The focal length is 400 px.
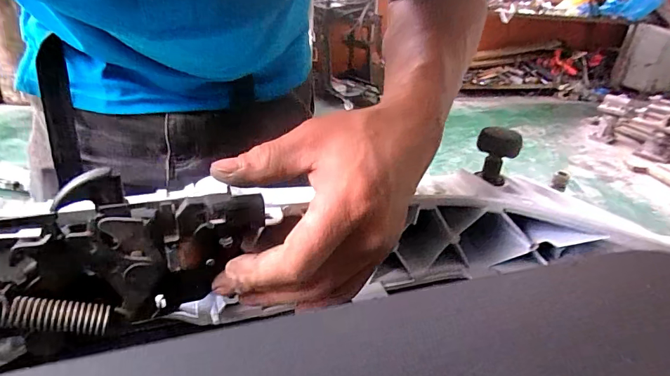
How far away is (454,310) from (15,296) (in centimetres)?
33.7

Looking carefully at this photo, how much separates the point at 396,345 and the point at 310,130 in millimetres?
273

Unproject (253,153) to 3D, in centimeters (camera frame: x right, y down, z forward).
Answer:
(-4.6, -1.9, 22.6)

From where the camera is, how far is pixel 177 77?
0.45 m

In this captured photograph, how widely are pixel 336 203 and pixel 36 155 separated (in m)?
0.48

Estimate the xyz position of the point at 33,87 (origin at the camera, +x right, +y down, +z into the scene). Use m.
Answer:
(-0.348, -0.116, 0.463)

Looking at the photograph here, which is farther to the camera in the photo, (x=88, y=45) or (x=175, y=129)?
(x=175, y=129)

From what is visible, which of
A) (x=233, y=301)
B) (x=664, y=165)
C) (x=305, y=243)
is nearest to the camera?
(x=305, y=243)

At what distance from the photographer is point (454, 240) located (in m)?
0.31

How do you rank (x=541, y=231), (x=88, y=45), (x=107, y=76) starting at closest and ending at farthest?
(x=541, y=231) → (x=88, y=45) → (x=107, y=76)

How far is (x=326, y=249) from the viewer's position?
200mm

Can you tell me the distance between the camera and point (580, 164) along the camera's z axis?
2461 mm

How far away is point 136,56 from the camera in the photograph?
42.0 centimetres

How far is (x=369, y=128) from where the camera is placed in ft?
0.75

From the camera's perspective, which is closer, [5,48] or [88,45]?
[88,45]

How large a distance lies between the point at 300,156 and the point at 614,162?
2725 mm

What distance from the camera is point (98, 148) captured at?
1.603 ft

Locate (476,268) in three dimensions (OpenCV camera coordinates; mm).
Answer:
(113, 64, 321)

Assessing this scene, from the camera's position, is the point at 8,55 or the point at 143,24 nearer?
the point at 143,24

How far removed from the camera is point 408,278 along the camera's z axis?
1.009 ft

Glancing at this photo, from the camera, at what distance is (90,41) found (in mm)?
391

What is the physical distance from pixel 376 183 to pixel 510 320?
218 mm

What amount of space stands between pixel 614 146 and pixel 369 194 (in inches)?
110.93
